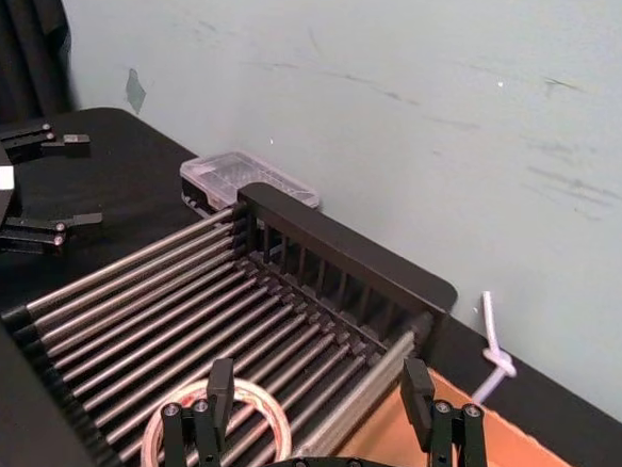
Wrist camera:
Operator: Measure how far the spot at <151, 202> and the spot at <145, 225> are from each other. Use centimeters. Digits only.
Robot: 5.2
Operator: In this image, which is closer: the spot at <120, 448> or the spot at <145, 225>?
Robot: spot at <120, 448>
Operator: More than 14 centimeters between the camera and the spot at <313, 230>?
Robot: yep
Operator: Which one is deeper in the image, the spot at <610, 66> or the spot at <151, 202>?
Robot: spot at <151, 202>
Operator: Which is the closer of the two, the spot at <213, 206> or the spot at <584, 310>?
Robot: spot at <584, 310>
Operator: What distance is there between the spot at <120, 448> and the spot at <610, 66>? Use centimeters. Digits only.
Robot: 38.6
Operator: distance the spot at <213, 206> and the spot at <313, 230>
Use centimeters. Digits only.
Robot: 16.9
